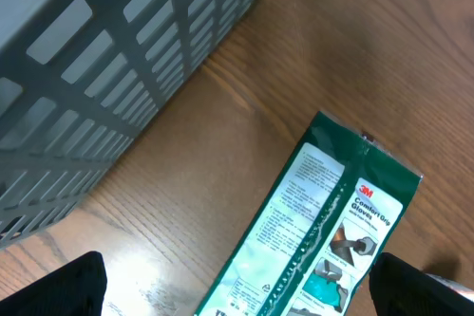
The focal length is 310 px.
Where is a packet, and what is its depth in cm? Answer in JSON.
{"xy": [333, 207], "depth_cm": 32.8}
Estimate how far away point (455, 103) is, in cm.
36.0
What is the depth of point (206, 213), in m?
0.332
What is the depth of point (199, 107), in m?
0.343
